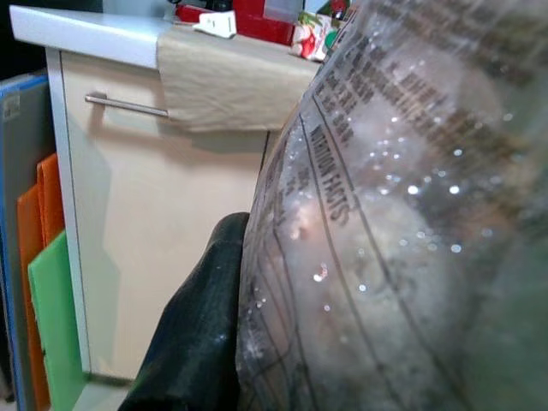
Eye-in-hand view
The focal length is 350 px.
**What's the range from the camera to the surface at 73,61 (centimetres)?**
Maybe 42.6 centimetres.

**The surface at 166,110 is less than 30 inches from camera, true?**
Yes.

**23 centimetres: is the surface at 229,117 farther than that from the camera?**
Yes.

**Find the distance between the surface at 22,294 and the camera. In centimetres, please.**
Estimated at 52.2 centimetres.

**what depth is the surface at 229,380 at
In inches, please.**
Somewhere near 2.4 inches.

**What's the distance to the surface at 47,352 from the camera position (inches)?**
The depth is 23.7 inches.

